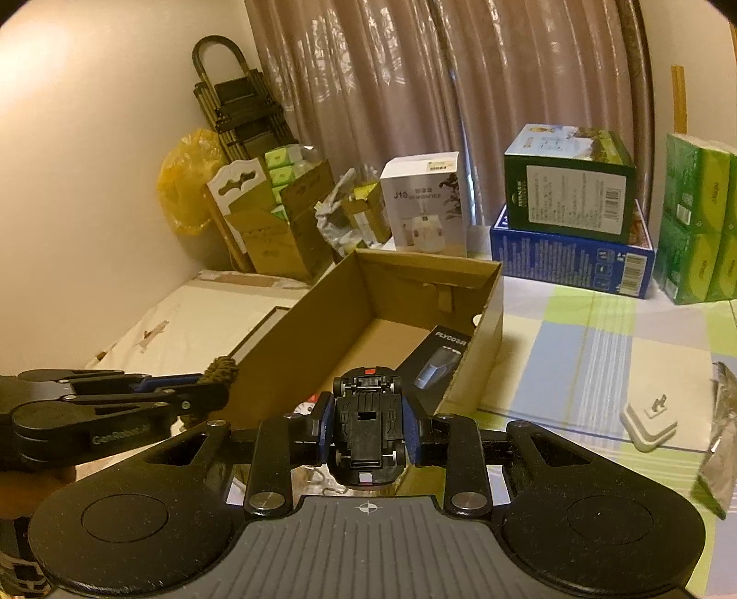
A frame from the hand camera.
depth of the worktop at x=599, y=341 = 15.5 in
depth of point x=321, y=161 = 52.3 in
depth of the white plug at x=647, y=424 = 10.2 in
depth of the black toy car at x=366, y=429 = 4.9 in
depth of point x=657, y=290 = 16.7 in
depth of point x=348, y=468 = 4.6 in
